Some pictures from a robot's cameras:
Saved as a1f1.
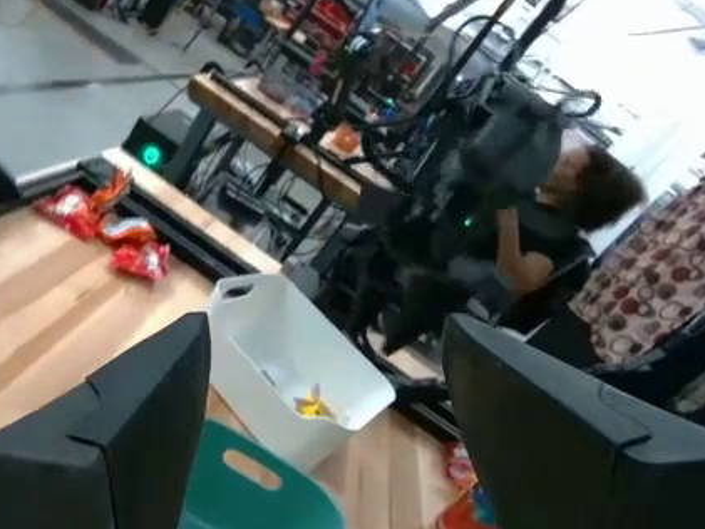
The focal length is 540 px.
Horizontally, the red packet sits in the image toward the left.
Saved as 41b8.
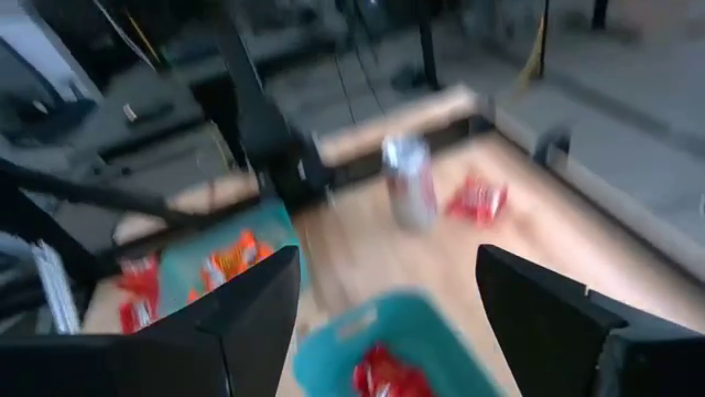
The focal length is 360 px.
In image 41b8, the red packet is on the right.
